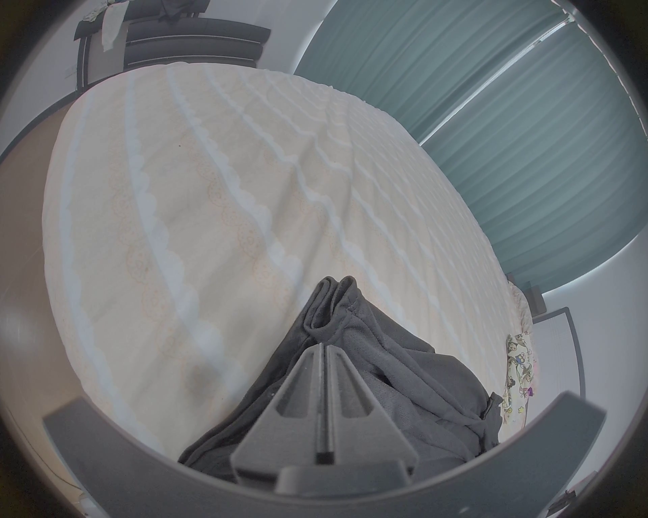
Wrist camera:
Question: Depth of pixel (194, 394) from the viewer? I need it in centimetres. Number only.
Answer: 7.2

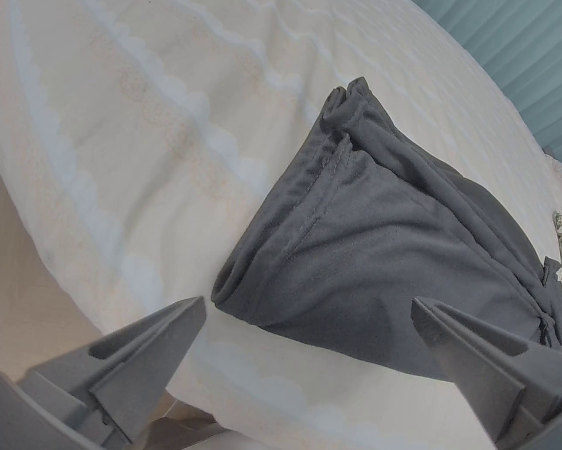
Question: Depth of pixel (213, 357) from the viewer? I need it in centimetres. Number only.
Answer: 9.4

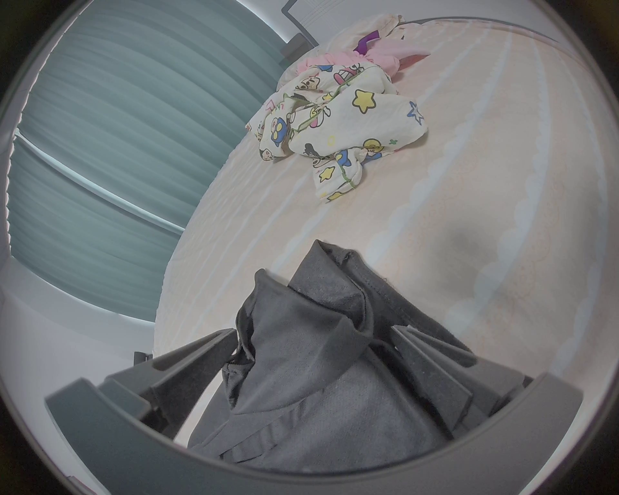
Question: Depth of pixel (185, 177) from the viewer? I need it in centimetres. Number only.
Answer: 111.4

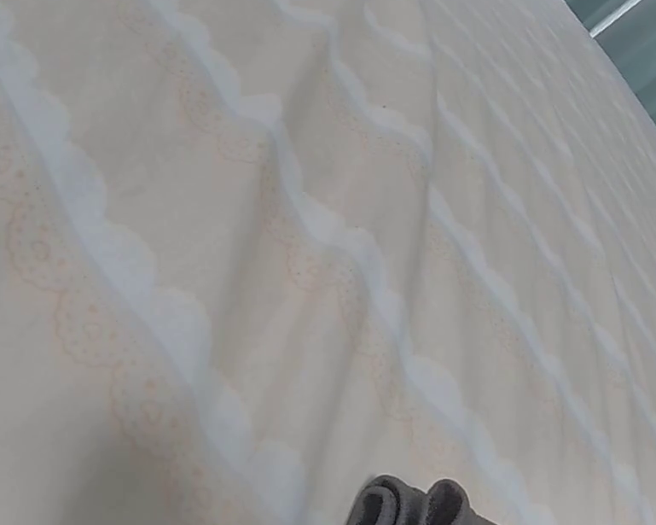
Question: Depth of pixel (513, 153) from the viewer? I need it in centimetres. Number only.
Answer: 31.0

